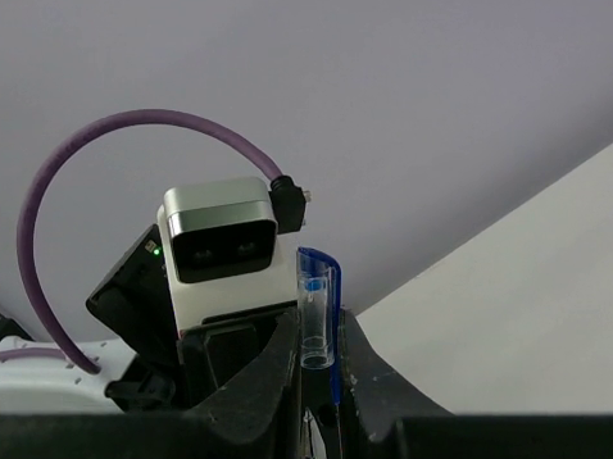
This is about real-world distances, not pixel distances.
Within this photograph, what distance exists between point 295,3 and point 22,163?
0.36m

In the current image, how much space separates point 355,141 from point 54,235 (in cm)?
39.9

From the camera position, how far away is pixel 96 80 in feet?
1.89

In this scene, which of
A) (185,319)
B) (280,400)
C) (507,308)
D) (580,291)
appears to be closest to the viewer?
(280,400)

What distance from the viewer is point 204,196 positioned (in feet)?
0.63

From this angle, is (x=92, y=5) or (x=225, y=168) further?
(x=225, y=168)

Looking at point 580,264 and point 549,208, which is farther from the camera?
point 549,208

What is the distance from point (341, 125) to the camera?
25.73 inches

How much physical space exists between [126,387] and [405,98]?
492 millimetres

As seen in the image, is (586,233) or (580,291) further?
(586,233)

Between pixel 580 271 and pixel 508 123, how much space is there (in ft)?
0.83

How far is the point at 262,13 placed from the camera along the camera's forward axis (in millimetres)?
584

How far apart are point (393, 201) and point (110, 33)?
40.6 cm

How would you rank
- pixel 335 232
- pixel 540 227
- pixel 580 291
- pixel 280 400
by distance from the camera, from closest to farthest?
1. pixel 280 400
2. pixel 580 291
3. pixel 540 227
4. pixel 335 232

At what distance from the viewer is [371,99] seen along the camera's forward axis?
25.54 inches

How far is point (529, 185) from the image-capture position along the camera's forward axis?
745 millimetres

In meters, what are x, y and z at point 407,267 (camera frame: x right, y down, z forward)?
(0.154, 0.058, 0.757)

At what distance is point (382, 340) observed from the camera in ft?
2.08

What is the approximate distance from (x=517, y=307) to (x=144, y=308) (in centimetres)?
43.3

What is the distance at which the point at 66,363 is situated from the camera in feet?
1.27

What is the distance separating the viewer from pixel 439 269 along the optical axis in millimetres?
680

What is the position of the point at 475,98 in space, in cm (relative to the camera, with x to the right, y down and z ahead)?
(22.8, -17.7, 67.5)

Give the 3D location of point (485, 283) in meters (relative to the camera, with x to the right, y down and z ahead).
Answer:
(0.221, 0.067, 0.608)
